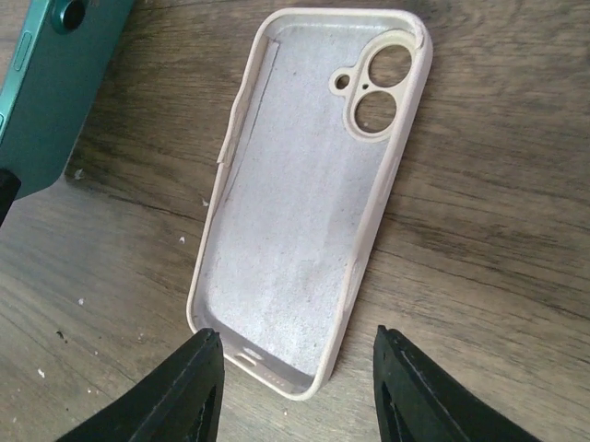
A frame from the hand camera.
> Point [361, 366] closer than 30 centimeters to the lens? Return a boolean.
true
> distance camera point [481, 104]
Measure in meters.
0.121 meters
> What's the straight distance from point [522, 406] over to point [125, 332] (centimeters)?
20.1 centimeters
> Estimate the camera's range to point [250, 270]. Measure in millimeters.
164 millimeters
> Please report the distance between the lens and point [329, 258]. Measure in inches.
5.7 inches
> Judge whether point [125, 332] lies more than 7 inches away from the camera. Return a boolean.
true
